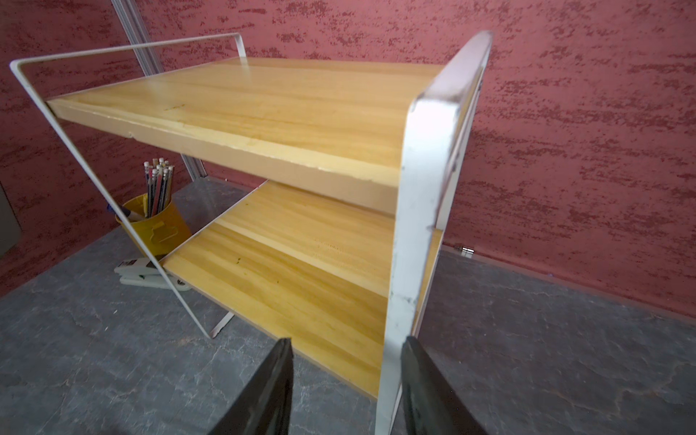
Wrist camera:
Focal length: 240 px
What's the camera depth reading for pixel (165, 188)?
(A) 89.2 centimetres (B) 44.6 centimetres
B
Pixel (330, 30) vs pixel (247, 236): is the first one nearer the camera?
(A) No (B) Yes
A
What's the straight distance from pixel (120, 325) over to pixel (619, 305)?
(A) 35.6 centimetres (B) 82.6 centimetres (C) 54.3 centimetres (D) 23.4 centimetres
B
If I'm looking through this camera, how far away is pixel (120, 325)?
(A) 40.8 centimetres (B) 22.1 centimetres (C) 75.3 centimetres (D) 139.0 centimetres
A
What's the spatial distance between pixel (330, 30) and pixel (165, 188)?
(A) 38.9 centimetres (B) 19.9 centimetres
A
depth from camera for pixel (517, 79)
(A) 83.8 centimetres (B) 53.0 centimetres (C) 33.5 centimetres
C
Pixel (247, 236) to pixel (517, 79), how far?
(A) 20.0 centimetres (B) 28.9 centimetres (C) 41.7 centimetres
C
